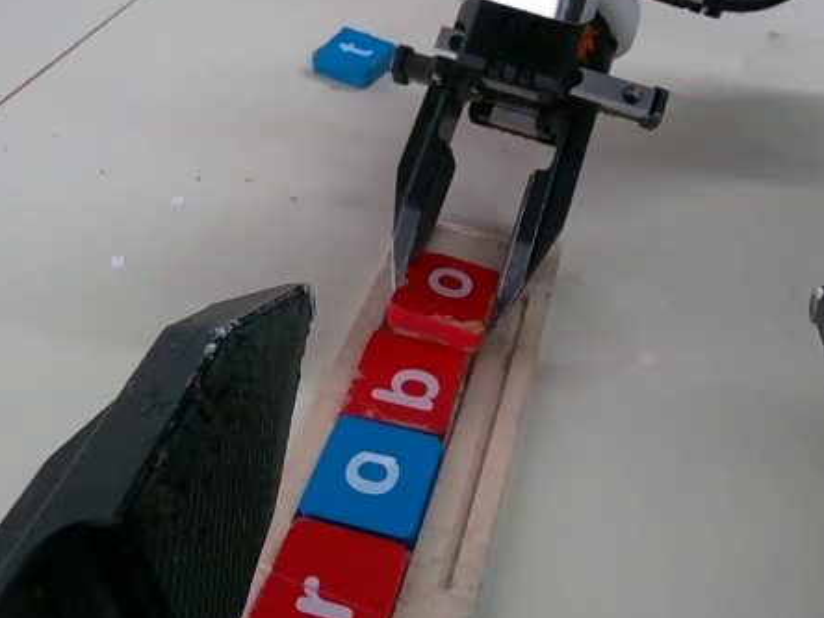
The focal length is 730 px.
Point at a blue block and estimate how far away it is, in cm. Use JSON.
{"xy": [372, 483], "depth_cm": 18.8}
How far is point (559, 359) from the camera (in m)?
0.231
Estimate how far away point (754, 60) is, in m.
0.396
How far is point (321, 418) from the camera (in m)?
0.205
